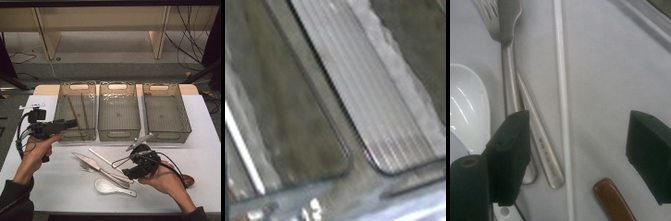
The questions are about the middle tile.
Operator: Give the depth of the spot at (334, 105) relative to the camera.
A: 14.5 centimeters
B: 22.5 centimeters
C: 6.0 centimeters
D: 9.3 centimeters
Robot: B
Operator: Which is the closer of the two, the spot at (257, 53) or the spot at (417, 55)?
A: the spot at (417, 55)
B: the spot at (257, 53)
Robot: B
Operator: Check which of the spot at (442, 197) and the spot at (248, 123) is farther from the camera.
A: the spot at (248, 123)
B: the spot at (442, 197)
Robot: B
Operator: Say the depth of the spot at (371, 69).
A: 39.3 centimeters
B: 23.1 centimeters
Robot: A
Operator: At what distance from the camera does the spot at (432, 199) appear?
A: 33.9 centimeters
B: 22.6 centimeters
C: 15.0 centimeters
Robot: A
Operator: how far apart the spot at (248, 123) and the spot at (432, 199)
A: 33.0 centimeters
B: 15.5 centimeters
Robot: B
